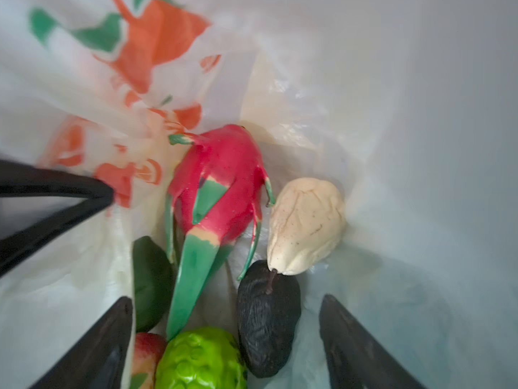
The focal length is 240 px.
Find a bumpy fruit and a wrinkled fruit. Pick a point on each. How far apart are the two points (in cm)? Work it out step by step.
Bumpy fruit: pixel (200, 361), depth ≈ 18.7 cm
Wrinkled fruit: pixel (268, 323), depth ≈ 20.3 cm
Difference across the image ≈ 5.8 cm
Depth difference = 20.3 − 18.7 = 1.6 cm
Total distance = √(difference across the image² + depth difference²) = √(5.8² + 1.6²) = 6.0 cm
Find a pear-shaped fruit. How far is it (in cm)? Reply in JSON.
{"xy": [306, 223], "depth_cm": 20.4}
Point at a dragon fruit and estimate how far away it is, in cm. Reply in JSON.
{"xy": [215, 185], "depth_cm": 20.0}
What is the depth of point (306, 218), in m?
0.205
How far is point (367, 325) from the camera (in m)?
0.195
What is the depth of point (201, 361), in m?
0.188
